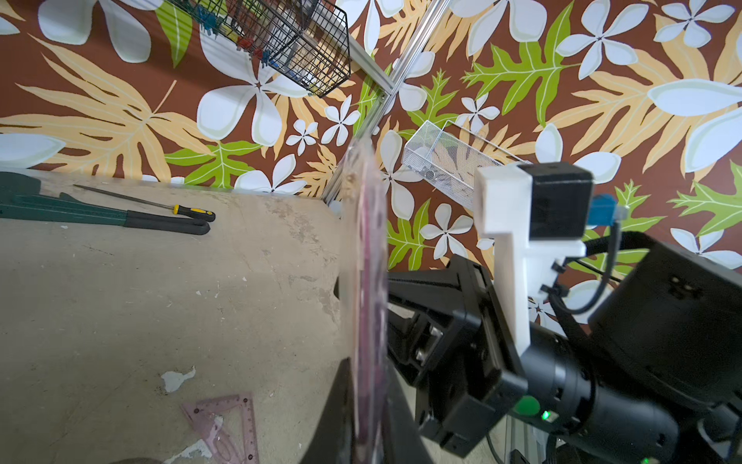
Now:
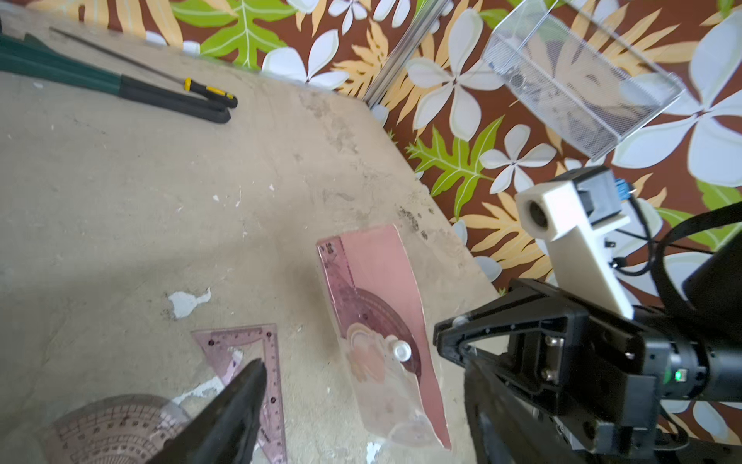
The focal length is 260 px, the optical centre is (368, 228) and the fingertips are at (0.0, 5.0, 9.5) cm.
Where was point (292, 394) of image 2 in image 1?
[267, 451]
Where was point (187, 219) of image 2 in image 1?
[175, 312]
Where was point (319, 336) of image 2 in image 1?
[289, 398]
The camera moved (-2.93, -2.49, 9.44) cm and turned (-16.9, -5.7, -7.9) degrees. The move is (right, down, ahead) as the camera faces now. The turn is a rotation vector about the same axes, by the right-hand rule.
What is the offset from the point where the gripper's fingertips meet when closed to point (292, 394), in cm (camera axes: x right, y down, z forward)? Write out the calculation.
In image 1: (267, 451)
Lens distortion: small
Without the rotation = (267, 451) rotated by (16.9, 5.7, 7.9) degrees = (290, 327)
Shift in y = 327 − 394 = -67 px
Pixels from centre = 327 − 228 = 99 px
Depth = (focal length × move down − pixels from centre × move ahead) / shift = (260 × (-2.49) − 99 × 9.44) / (-67) = (-647.4 − 934.56) / (-67) = -1581.96 / (-67) = 23.6 cm
Right of the camera ≈ -6.9 cm
Down from the camera ≈ 14.1 cm
Offset = (right, down, depth) − fingertips = (-6.9, 14.1, 23.6) − (0.0, 5.0, 9.5) = (-6.9, 9.1, 14.1) cm
Is that point where the fingertips would close? no
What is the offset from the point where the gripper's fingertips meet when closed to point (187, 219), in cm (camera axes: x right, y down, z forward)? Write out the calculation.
In image 1: (175, 312)
Lens distortion: small
Without the rotation = (175, 312) rotated by (16.9, 5.7, 7.9) degrees = (214, 207)
Shift in x = 214 − 187 = 27 px
Pixels from centre = 214 − 368 = -154 px
Depth = (focal length × move right − pixels from centre × move ahead) / shift = (260 × (-2.93) − (-154) × 9.44) / 27 = (-761.8 − (-1453.76)) / 27 = 691.96 / 27 = 25.6 cm
Right of the camera = (x − centre x) × depth / focal length = (187 − 368) × 25.6 / 260 = -17.8 cm
Down from the camera = (y − centre y) × depth / focal length = (219 − 228) × 25.6 / 260 = -0.9 cm
Offset = (right, down, depth) − fingertips = (-17.8, -0.9, 25.6) − (0.0, 5.0, 9.5) = (-17.8, -5.9, 16.1) cm
Is that point where the fingertips would close? no
